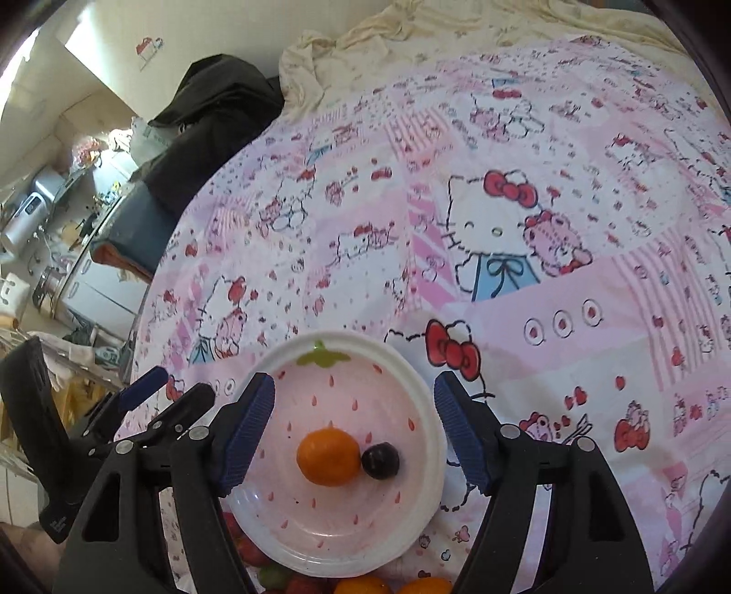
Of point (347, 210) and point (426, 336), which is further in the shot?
point (347, 210)

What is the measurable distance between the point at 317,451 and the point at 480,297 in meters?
0.153

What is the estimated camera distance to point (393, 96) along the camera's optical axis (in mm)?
421

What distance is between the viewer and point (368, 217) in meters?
0.288

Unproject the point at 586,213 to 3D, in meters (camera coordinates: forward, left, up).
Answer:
(0.157, -0.184, 0.071)

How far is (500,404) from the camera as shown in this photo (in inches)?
5.88

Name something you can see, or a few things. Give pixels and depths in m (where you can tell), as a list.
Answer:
- cartoon-cat bedsheet (502, 228): 0.195 m
- dark round fruit (380, 459): 0.165 m
- white plate (429, 411)
- green grape (274, 576)
- cluttered floor (54, 255)

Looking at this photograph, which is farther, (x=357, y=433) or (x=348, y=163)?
(x=348, y=163)

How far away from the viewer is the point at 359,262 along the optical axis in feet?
0.850

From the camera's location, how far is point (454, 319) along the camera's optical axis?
0.581 ft

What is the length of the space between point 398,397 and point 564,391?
11.2 centimetres

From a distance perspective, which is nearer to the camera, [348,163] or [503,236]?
[503,236]

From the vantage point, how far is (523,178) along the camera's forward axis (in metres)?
0.202

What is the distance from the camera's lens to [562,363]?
0.134 metres

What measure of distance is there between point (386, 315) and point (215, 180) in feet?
1.512

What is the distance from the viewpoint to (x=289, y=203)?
1.235 feet

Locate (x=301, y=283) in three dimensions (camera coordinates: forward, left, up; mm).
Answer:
(283, 53, 21)

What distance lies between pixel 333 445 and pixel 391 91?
0.595 m
